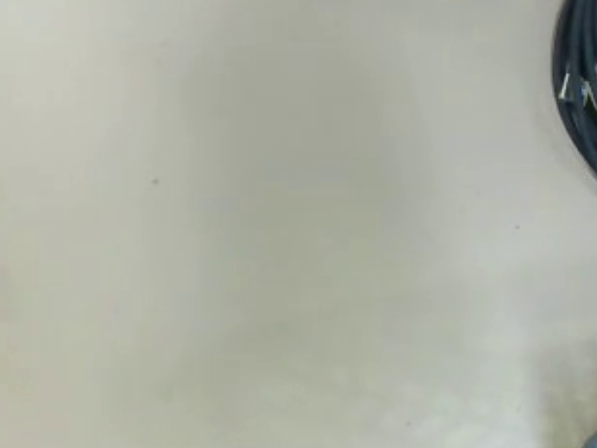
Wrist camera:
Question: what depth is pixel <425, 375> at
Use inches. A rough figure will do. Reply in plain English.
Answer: The camera is 12 inches from pixel <425, 375>.

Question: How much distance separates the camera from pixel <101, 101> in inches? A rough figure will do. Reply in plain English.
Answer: Roughly 12 inches from the viewpoint.

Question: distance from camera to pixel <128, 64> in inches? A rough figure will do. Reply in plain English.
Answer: Approximately 12 inches.

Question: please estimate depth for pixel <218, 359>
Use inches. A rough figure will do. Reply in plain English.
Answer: Looks like 12 inches.

